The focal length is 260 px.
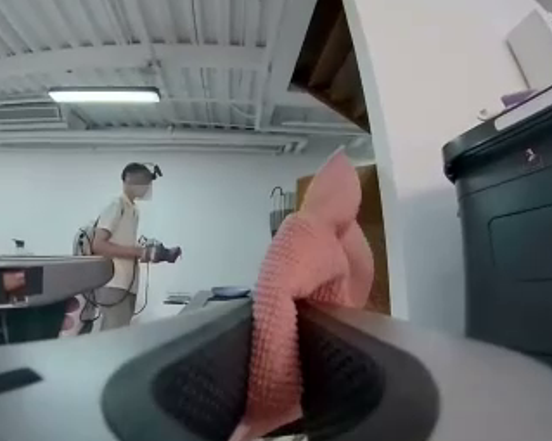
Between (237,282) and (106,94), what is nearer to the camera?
(106,94)

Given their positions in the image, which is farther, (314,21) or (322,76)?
(322,76)

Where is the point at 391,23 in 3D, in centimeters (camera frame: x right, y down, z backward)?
(49.1, -79.8, -83.5)

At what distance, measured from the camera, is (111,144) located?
319.7cm

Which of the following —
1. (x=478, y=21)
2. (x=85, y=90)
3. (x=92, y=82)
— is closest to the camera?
(x=478, y=21)

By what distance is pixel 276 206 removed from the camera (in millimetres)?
2032

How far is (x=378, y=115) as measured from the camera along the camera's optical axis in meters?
0.790

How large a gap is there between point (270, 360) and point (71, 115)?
4106 mm

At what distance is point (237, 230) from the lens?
342.6cm

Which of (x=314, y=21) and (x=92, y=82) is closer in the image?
(x=314, y=21)

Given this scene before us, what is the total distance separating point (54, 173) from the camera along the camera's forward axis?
119.86 inches

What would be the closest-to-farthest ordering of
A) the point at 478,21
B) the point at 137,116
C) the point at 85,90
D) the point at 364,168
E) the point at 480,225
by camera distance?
1. the point at 480,225
2. the point at 364,168
3. the point at 478,21
4. the point at 85,90
5. the point at 137,116

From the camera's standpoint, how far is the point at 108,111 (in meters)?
2.975

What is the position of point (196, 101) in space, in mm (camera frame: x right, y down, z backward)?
(-960, -1395, -2810)

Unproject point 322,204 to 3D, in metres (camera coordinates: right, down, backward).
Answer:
(0.021, -0.007, -0.115)

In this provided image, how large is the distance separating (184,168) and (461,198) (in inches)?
134.50

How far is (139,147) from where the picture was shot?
3.334m

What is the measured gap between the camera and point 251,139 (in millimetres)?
3318

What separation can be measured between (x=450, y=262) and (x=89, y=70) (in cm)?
330.3

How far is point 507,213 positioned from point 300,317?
20.12 inches

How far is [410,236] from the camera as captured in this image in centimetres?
71.3

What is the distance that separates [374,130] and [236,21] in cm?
174.8

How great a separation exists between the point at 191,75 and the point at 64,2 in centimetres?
139.3
